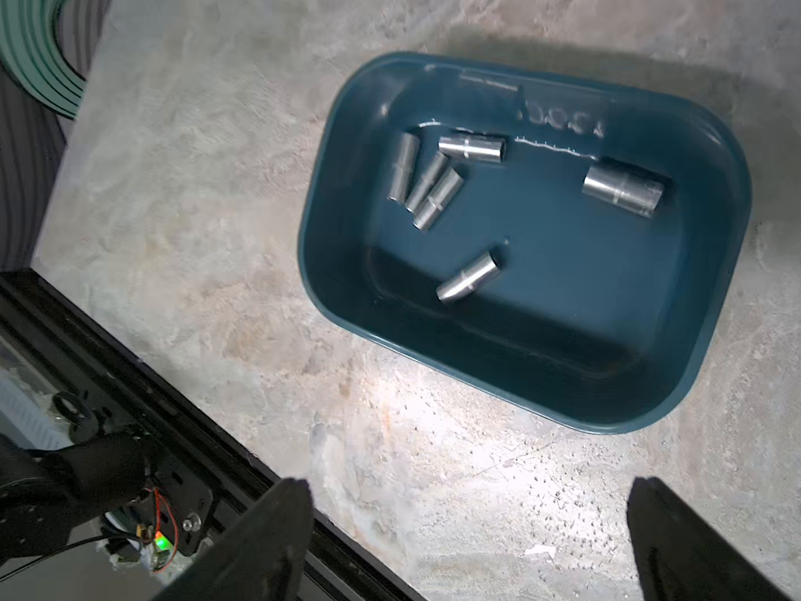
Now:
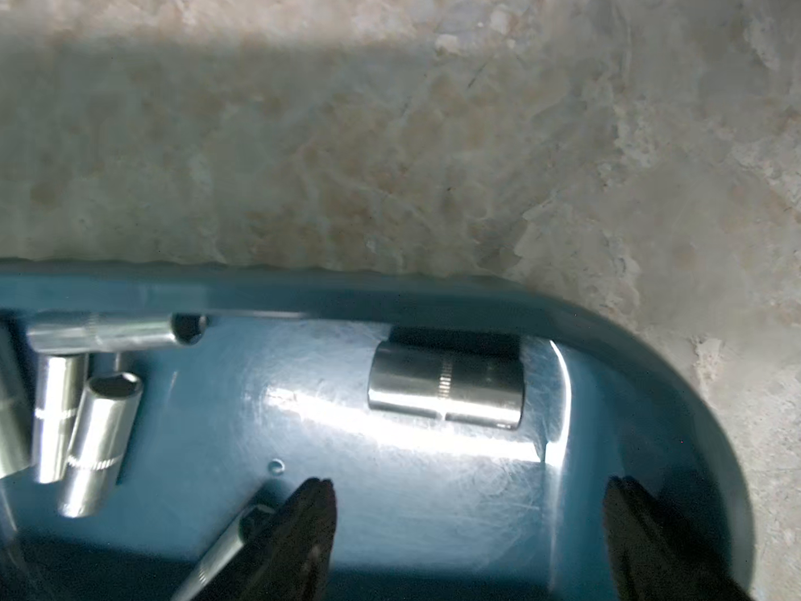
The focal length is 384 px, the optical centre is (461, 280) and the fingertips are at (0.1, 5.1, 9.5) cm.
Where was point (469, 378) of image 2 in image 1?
[636, 182]
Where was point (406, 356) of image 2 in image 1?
[608, 166]
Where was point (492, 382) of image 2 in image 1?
[647, 187]
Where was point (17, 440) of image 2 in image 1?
[405, 189]
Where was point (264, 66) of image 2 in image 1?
[570, 56]
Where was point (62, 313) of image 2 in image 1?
[458, 131]
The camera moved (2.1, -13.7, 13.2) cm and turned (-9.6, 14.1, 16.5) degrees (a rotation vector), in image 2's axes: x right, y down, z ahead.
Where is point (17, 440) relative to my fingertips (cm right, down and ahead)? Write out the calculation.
Same point in image 1: (405, 189)
Lens distortion: small, but non-square pixels can throw off triangulation
Depth by eye: about 13.0 cm
Right of the camera: about -15.1 cm
Down from the camera: about 5.1 cm
Offset = (right, down, depth) - fingertips = (-15.1, 5.1, 13.0) - (0.1, 5.1, 9.5) = (-15.2, 0.0, 3.5) cm
Between the fingers? no
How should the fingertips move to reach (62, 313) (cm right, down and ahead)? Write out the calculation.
Same point in image 1: (458, 131)
Lens distortion: small, but non-square pixels can throw off triangulation
Depth by eye: about 11.7 cm
Right of the camera = (x - centre x) * depth / focal length = (62 - 461) * 11.7 / 384 = -12.2 cm
Down from the camera = (y - centre y) * depth / focal length = (313 - 280) * 11.7 / 384 = 1.0 cm
Offset = (right, down, depth) - fingertips = (-12.2, 1.0, 11.7) - (0.1, 5.1, 9.5) = (-12.3, -4.1, 2.2) cm
Between the fingers? no
